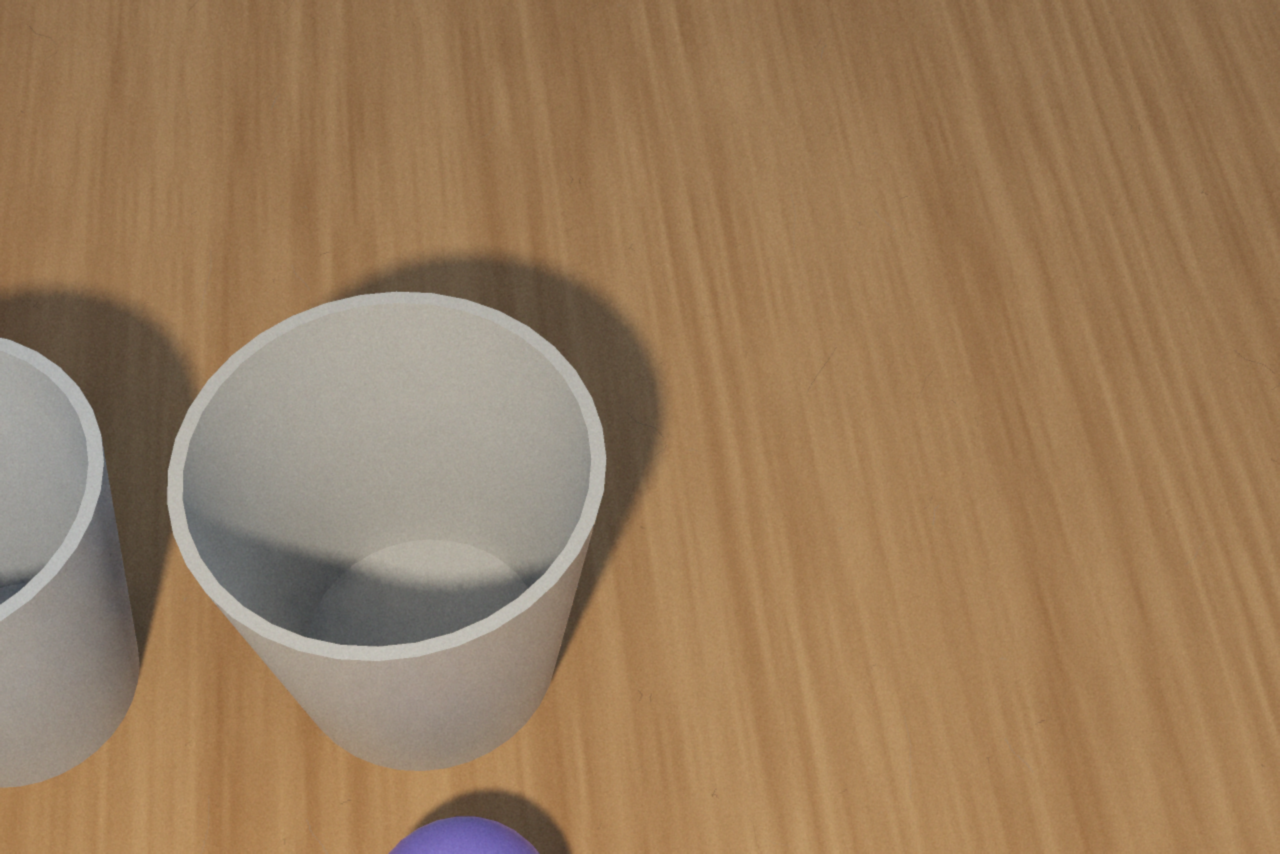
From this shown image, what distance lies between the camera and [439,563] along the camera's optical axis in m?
0.461

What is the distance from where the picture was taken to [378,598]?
45.5 centimetres

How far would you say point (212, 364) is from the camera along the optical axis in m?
0.499

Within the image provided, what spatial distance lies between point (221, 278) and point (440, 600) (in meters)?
0.119

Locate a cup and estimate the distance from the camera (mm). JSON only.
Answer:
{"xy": [395, 517], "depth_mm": 457}

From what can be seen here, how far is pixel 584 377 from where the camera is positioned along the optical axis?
1.627ft

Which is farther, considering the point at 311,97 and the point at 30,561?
the point at 311,97

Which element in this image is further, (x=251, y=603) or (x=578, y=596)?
(x=578, y=596)

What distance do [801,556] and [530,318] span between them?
0.326ft

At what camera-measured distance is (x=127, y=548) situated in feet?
1.536

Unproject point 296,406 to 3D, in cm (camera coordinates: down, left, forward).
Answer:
(-0.4, 7.5, 41.8)

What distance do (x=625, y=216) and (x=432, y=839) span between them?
0.201 meters

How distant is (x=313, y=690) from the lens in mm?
390

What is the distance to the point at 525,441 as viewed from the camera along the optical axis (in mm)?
424

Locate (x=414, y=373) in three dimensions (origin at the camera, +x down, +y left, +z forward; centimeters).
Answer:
(-1.2, 5.0, 42.3)

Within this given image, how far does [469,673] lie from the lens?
380mm

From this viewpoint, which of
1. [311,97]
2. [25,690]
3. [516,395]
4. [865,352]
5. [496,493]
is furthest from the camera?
[311,97]

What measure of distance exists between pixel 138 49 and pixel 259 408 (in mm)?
197
